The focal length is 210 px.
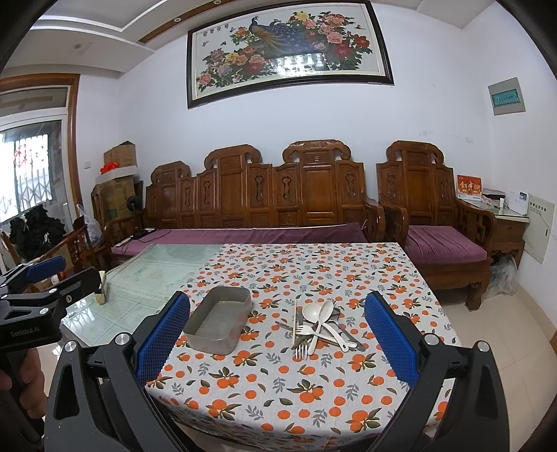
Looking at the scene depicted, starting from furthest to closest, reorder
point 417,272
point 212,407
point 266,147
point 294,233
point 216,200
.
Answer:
point 216,200
point 266,147
point 294,233
point 417,272
point 212,407

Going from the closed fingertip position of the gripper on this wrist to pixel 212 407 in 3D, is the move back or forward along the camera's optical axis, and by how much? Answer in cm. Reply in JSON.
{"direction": "forward", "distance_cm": 15.8}

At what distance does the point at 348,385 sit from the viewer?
0.317 metres

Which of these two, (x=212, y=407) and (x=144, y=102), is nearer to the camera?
(x=212, y=407)

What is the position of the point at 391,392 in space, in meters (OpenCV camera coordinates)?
(0.213, 0.293, 0.275)

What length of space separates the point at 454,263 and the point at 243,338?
111.2cm

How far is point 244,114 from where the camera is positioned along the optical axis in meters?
1.591

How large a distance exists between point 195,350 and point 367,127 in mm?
1718

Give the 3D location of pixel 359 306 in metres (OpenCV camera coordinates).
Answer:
(0.228, 0.197, 0.539)

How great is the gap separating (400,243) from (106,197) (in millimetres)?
2533

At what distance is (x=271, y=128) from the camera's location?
158.5 centimetres

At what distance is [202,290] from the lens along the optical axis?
687mm

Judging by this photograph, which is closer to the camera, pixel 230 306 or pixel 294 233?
pixel 230 306

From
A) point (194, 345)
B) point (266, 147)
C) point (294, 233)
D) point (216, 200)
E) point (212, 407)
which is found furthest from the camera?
point (216, 200)

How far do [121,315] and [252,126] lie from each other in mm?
1613

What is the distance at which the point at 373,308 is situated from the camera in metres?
0.104

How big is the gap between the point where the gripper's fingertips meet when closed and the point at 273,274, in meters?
0.638

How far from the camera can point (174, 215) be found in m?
1.926

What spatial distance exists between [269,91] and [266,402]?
1.894 metres

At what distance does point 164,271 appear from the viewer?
2.759ft

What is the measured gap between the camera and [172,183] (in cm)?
189.0

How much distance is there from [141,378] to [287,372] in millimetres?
392

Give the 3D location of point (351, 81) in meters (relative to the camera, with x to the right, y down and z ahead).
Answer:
(0.579, -1.205, 1.292)

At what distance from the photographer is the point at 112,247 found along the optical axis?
151.8 cm

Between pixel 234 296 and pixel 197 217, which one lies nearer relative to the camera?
pixel 234 296

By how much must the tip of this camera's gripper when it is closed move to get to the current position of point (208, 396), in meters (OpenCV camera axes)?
(-0.134, 0.276, 0.182)

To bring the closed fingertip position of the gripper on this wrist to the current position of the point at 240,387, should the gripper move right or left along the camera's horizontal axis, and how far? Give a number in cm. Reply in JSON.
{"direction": "left", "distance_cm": 7.3}
